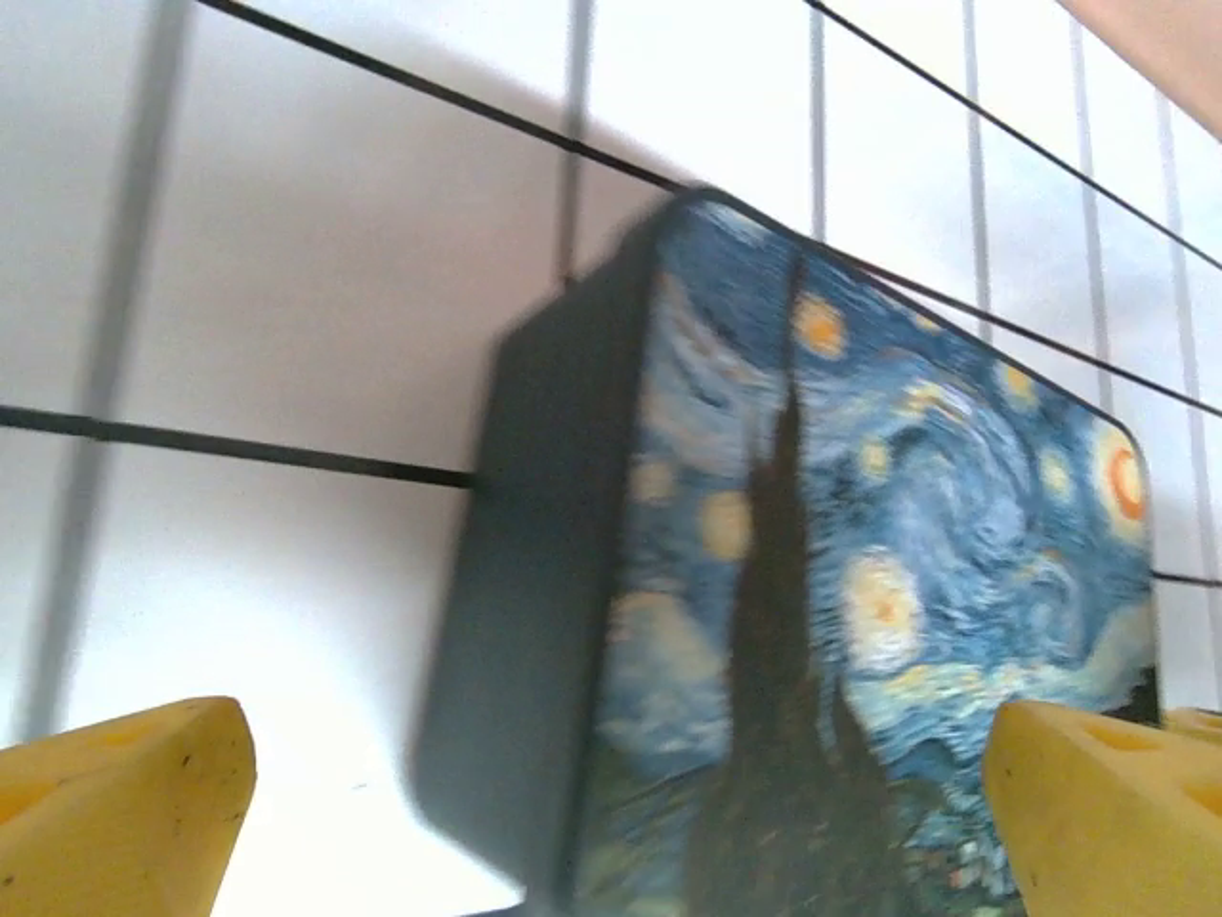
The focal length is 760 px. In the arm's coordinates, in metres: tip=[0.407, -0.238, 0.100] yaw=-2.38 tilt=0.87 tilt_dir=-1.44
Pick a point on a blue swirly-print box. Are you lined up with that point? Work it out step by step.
Blue swirly-print box: pixel (881, 535)
Spot straight below the gripper: (550, 722)
Gap right in the image: about 0.069 m
Gap up in the image: about 0.030 m
Image right, in the arm's axes = (cos(yaw), sin(yaw)) = (cos(-2.38), sin(-2.38)) = (-0.724, -0.690)
Image up, in the arm's axes = (-sin(yaw), cos(yaw)) = (0.690, -0.724)
Move = gap right * image right + gap up * image up = 0.069 * (-0.724, -0.690) + 0.030 * (0.690, -0.724) = (-0.029, -0.069) m
Target = tip + move = (0.407, -0.238) + (-0.029, -0.069) = (0.378, -0.307) m
Length of the move = sqrt((-0.029)^2 + (-0.069)^2) = 0.075 m
Lined up (within 0.02 m)? 0.075 >= 0.02, so no
